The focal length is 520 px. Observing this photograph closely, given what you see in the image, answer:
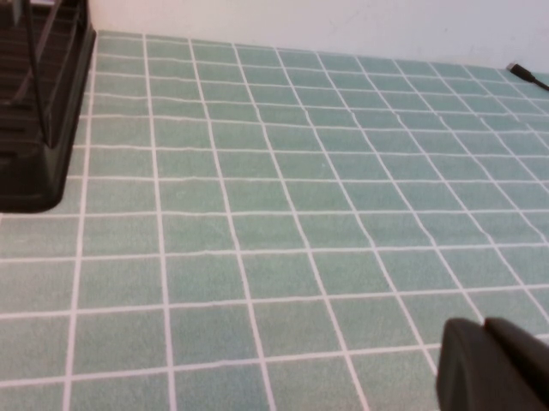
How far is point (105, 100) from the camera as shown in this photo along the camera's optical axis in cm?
39.0

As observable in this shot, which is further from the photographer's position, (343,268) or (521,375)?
(343,268)

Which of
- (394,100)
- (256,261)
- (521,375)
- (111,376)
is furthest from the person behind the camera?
(394,100)

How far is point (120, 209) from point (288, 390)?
0.474 feet

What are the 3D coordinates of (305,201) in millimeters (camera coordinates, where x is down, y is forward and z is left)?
(-7, 348, -26)

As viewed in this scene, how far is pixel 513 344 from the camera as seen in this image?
98 mm

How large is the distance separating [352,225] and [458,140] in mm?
172

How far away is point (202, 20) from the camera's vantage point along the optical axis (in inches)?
19.08

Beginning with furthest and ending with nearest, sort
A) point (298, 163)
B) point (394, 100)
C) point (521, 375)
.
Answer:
point (394, 100), point (298, 163), point (521, 375)

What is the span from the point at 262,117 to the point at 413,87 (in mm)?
182

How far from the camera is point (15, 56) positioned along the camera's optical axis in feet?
1.334

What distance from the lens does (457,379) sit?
3.86 inches

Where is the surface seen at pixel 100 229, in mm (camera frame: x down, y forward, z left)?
(10, 294, 94)

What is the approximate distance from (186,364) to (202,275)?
0.055 meters

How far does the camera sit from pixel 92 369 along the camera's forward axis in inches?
9.12

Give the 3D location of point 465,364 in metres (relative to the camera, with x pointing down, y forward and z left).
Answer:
(0.027, 0.092, -0.035)

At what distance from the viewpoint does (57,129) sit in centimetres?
31.9

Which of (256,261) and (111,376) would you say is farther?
(256,261)

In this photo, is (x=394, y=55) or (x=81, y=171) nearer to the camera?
(x=81, y=171)

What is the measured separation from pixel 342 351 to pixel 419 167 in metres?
0.195

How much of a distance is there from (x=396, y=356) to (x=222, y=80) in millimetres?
280

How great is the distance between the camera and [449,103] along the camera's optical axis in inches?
19.77

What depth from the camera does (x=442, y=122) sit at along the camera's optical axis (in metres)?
0.471
